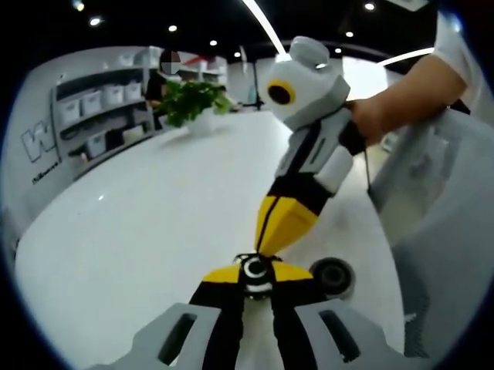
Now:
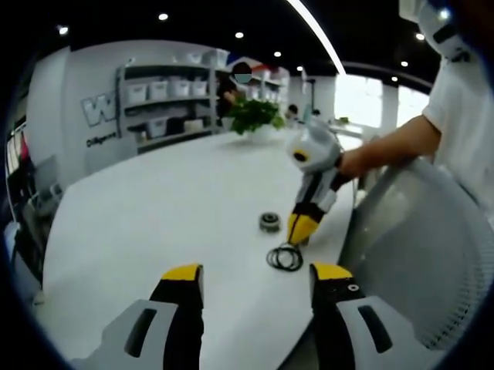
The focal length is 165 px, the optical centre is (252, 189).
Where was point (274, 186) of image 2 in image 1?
[236, 185]
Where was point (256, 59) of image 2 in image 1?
[192, 52]
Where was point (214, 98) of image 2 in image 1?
[150, 99]
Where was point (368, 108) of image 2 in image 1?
hidden
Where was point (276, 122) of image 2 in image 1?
[220, 103]
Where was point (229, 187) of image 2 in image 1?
[166, 205]
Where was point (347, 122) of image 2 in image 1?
hidden
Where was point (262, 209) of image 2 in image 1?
[230, 239]
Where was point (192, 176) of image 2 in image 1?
[118, 197]
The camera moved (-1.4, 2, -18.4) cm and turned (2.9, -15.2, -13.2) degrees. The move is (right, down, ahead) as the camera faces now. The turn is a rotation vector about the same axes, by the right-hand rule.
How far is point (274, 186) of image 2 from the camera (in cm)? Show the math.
Match in image 1: (236, 185)
Lens distortion: small
With the camera's turn undone = (236, 185) rotated by (-2.9, 15.2, 13.2) degrees = (280, 195)
Parallax in y = 195 - 186 = 9 px, too small to triangulate
Depth ~ 46.8 cm
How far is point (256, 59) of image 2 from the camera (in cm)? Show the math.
Match in image 1: (192, 52)
Lens distortion: too large to triangulate
Depth ~ 318.9 cm
